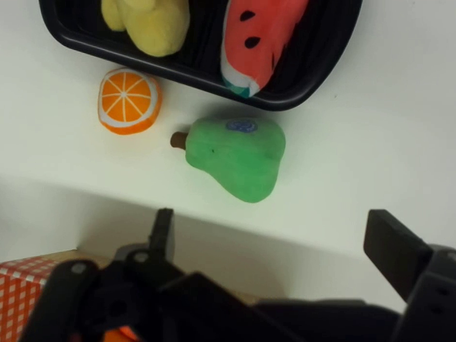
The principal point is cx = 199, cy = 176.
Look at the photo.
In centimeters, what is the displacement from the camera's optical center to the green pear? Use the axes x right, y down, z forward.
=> 3.2, -1.6, 26.7
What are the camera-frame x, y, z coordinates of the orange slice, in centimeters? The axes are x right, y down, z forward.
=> -5.9, -5.9, 28.9
